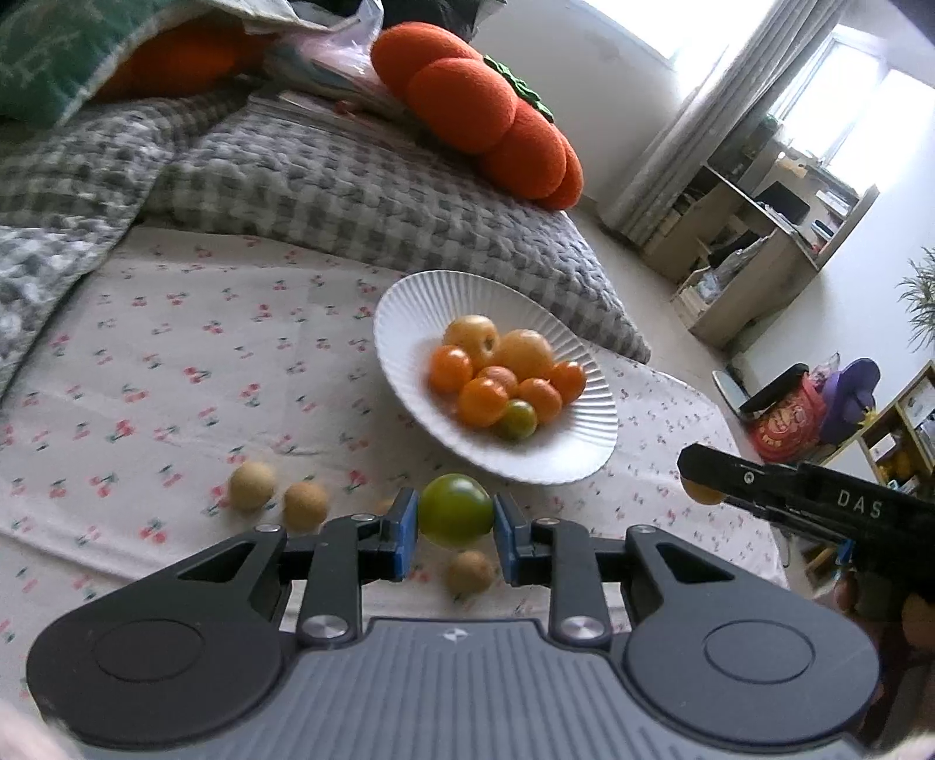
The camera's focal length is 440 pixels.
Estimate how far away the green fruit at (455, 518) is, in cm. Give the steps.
True span ≈ 2.5 cm
Edges: (455, 473), (455, 547)
Span in the image = 547 - 473 = 74 px
Distance from the camera = focal length × true span / span in the image = 440 × 2.5 / 74 = 14.9 cm
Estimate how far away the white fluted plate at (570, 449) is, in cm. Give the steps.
True span ≈ 20.9 cm
Edges: (381, 298), (608, 457)
Span in the image = √((608 - 381)² + (457 - 298)²) = 277 px
Distance from the camera = focal length × true span / span in the image = 440 × 20.9 / 277 = 33.2 cm
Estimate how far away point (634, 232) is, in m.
2.22
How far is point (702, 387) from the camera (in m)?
1.56
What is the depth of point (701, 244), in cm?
206.1
